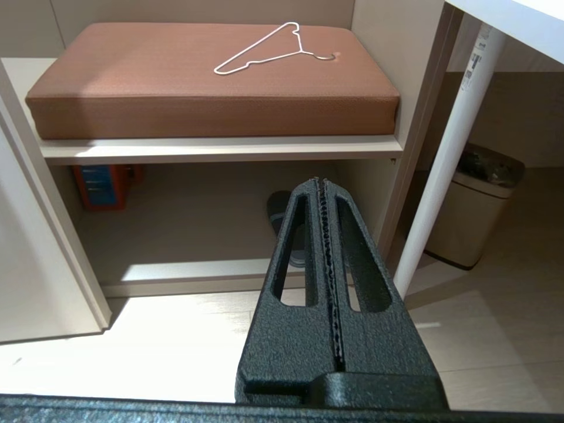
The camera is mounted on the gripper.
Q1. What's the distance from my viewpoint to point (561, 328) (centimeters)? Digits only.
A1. 94.3

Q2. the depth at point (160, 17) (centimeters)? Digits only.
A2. 99.4

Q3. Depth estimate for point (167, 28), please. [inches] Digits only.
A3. 37.1

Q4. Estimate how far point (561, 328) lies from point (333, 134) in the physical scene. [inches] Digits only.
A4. 30.2

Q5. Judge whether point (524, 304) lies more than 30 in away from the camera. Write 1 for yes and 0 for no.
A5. 1

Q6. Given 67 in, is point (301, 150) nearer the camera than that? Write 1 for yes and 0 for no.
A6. 1

